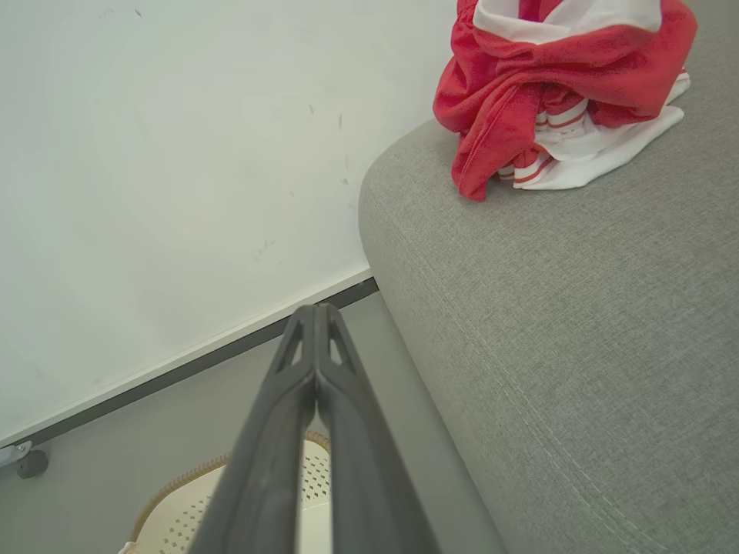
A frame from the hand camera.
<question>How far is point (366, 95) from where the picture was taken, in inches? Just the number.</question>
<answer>23.2</answer>
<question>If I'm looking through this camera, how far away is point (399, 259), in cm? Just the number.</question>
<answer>37.3</answer>
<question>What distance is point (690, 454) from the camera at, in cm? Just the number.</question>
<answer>15.7</answer>
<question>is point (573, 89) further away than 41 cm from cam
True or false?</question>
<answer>false</answer>
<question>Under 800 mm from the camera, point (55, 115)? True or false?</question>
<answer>true</answer>
